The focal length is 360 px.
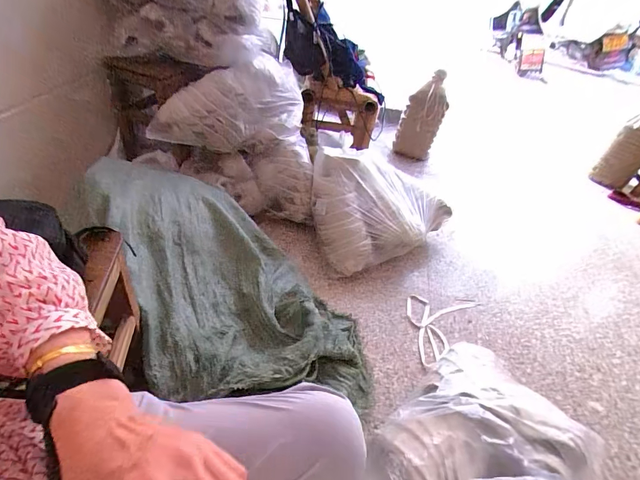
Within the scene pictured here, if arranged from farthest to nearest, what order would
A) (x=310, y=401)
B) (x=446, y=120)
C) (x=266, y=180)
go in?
(x=446, y=120), (x=266, y=180), (x=310, y=401)

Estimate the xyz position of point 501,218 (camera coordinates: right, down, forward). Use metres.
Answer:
(0.829, -0.099, 1.728)

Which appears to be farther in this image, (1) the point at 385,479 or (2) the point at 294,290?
(2) the point at 294,290

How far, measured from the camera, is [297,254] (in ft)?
3.933

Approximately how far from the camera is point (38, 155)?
3.999 feet

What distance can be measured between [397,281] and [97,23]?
1.141 meters

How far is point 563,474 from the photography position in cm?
63.8

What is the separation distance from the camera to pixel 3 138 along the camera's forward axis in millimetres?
1213

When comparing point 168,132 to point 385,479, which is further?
point 168,132

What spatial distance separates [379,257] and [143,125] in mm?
855

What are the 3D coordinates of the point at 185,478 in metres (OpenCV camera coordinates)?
(-0.085, 0.150, 0.223)

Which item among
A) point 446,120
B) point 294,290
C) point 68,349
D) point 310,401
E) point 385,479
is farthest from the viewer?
point 446,120

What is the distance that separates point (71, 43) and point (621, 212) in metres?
2.215

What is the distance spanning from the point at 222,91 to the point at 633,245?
1.668 m

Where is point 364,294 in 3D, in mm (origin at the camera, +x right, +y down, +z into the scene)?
(134, 168, 1124)

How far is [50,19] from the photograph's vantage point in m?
0.965

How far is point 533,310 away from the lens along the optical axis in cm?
118.8

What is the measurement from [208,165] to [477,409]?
950 millimetres

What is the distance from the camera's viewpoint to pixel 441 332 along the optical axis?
104.7 centimetres

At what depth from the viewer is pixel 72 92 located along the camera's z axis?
1.085m

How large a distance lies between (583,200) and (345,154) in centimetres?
134.3

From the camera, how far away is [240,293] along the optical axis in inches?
36.85

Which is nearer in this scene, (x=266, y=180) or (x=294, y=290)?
(x=294, y=290)
